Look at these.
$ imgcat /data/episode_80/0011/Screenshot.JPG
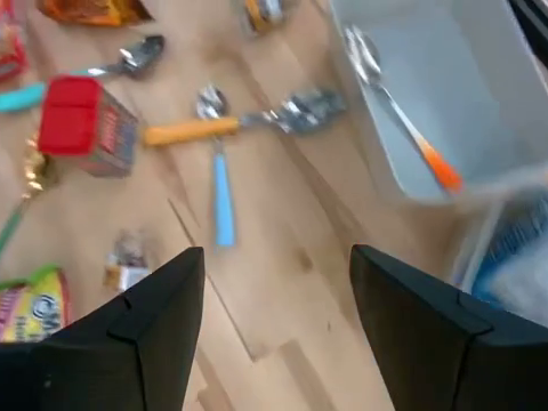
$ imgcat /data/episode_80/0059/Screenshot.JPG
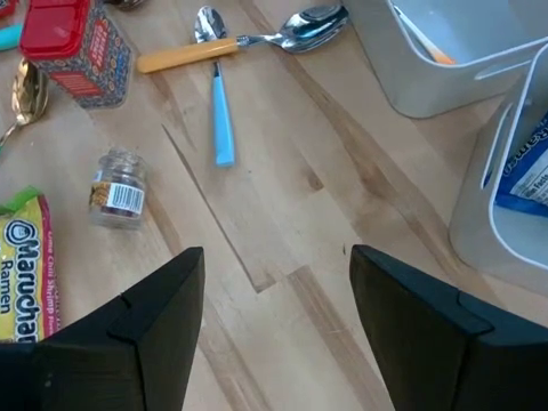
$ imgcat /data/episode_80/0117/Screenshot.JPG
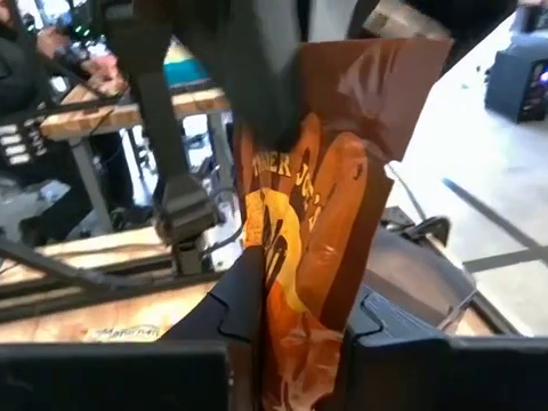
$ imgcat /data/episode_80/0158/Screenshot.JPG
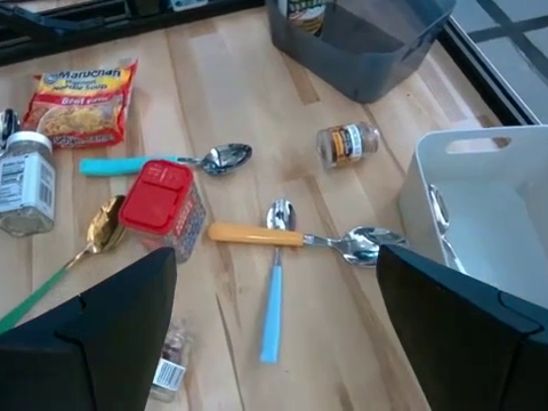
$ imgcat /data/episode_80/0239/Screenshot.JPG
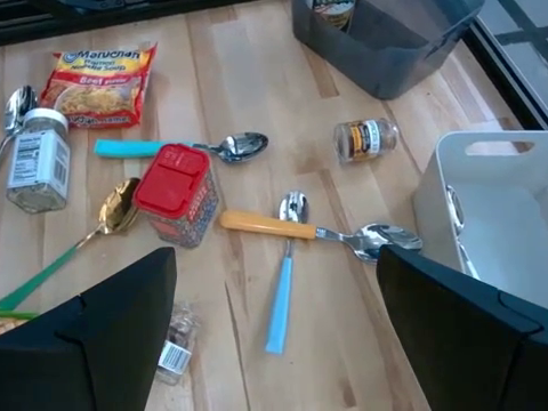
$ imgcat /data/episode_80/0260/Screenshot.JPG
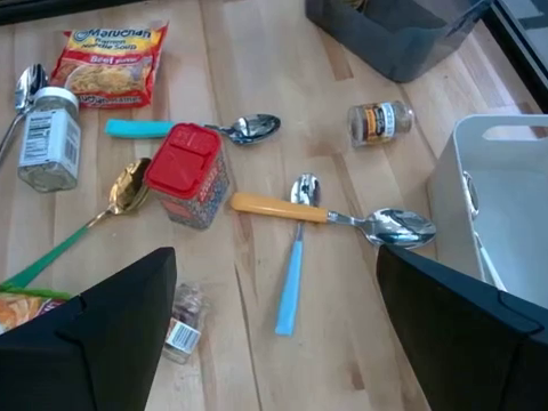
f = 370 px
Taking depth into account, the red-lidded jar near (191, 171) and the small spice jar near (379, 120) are eight inches apart.
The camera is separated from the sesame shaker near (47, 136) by fourteen inches.
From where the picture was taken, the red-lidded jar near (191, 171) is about twelve inches away.
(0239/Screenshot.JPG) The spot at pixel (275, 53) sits nineteen inches from the camera.
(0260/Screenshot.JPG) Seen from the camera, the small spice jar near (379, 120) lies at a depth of fifteen inches.
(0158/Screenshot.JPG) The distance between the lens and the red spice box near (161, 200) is twelve inches.
